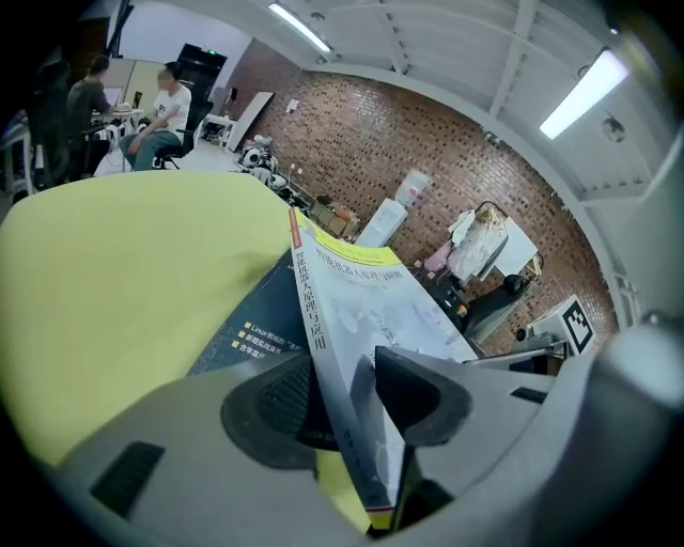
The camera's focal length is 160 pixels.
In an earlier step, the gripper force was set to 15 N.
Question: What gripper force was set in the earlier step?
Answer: 15 N

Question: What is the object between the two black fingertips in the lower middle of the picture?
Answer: A book

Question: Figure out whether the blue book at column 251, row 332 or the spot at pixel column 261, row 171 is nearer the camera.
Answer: blue book at column 251, row 332

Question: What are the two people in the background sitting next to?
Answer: A desk

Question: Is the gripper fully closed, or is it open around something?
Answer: Open around something

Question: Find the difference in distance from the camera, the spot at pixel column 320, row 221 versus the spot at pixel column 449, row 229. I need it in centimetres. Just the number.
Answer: 54

